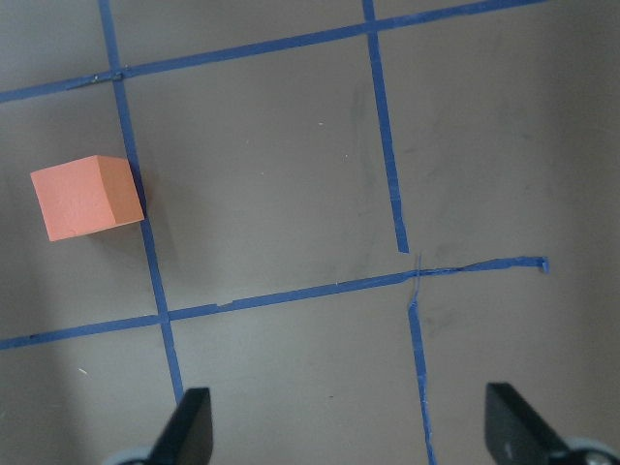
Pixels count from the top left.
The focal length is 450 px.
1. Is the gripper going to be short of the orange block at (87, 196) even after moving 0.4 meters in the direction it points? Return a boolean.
False
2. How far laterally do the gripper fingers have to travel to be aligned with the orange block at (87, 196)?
19.9 centimeters left.
